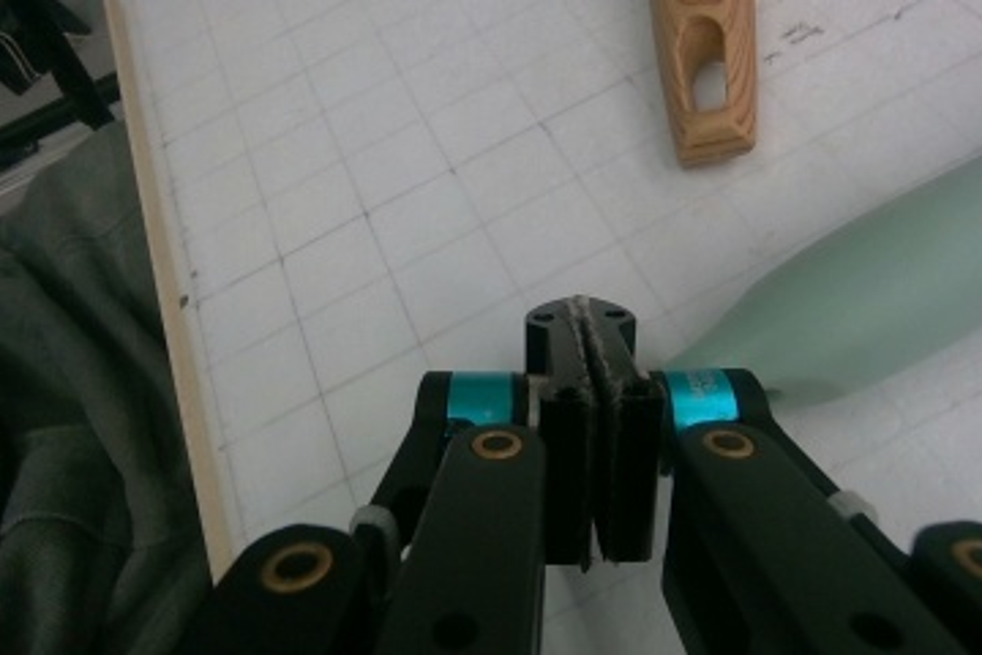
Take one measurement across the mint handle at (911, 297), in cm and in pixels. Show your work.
Physical span ≈ 2.6 cm
Opposite edges: (868, 212), (937, 349)
Apparent span = sqrt((937 - 868)^2 + (349 - 212)^2) = 153 px
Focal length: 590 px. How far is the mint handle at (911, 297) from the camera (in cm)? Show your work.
Distance = focal length * physical span / apparent span = 590 * 2.6 / 153 = 10.0 cm
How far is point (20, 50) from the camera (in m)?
1.329
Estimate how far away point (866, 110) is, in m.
0.125
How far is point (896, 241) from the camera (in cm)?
9.8
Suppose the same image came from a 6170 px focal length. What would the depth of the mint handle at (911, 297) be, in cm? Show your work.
Distance = focal length * physical span / apparent span = 6170 * 2.6 / 153 = 104.8 cm
